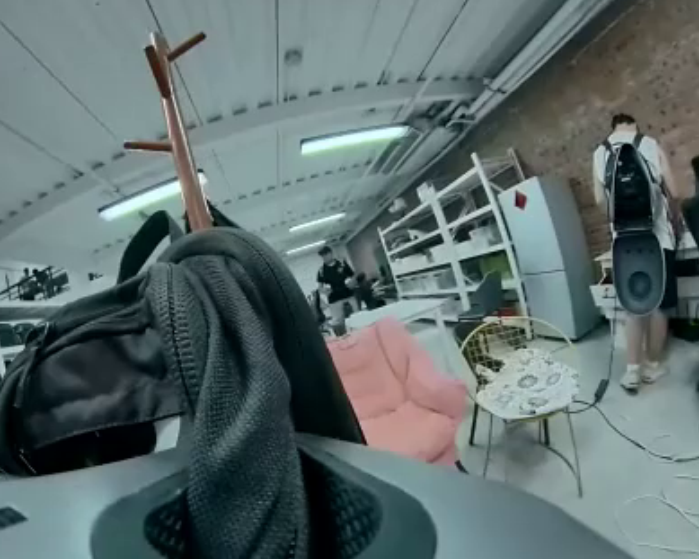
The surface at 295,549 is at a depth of 6.8 cm.
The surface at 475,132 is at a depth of 343.3 cm.
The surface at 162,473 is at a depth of 6.2 cm.
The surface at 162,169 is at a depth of 229.9 cm.
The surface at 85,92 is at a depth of 109.7 cm.
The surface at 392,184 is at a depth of 517.8 cm.
